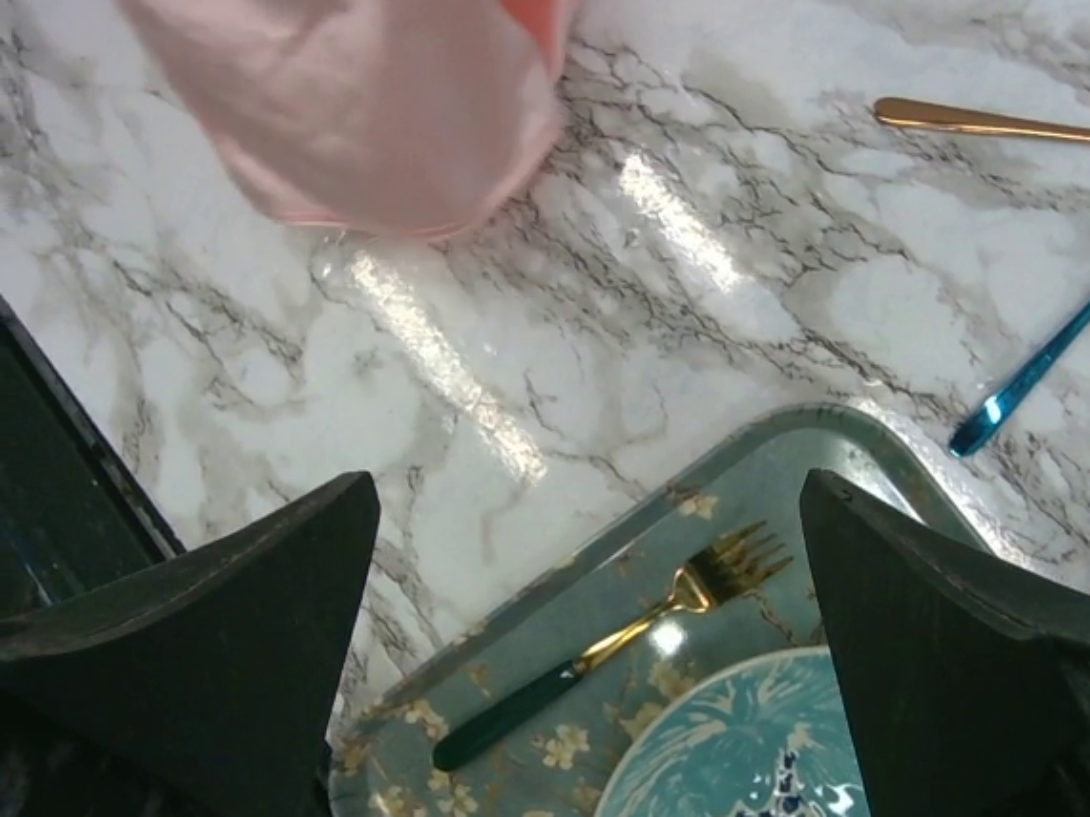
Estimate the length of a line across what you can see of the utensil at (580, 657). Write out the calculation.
Real size ≈ 17.9 cm
Edges: (438, 745), (772, 541)
Size in pixels = √((772 - 438)² + (745 - 541)²) = 391 px
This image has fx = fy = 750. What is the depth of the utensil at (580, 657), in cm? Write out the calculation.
Depth = focal length · real size / size in pixels = 750 · 17.9 / 391 = 34.3 cm
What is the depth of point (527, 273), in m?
0.35
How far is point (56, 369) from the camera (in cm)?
40.6
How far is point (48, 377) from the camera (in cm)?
40.7
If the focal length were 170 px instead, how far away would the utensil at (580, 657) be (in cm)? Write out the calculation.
Depth = focal length · real size / size in pixels = 170 · 17.9 / 391 = 7.8 cm
